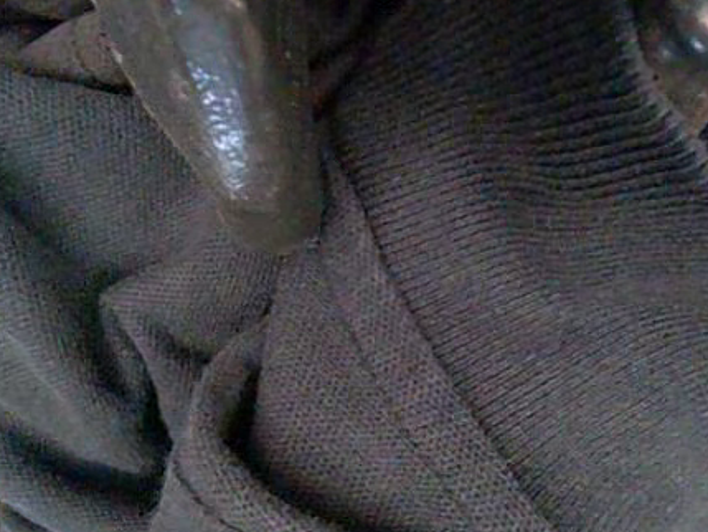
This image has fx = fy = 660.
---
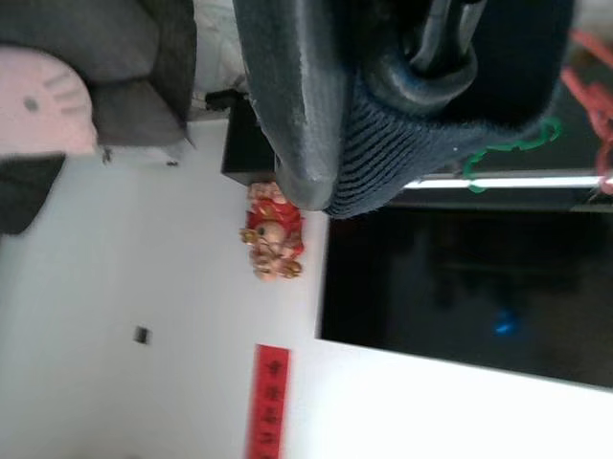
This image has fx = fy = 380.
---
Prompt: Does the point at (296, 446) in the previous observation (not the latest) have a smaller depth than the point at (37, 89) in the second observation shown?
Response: yes

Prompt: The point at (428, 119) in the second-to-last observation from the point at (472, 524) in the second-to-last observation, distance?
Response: 46 millimeters

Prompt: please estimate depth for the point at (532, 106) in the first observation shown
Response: 73 millimeters

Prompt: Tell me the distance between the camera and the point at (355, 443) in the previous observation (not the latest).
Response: 78 millimeters

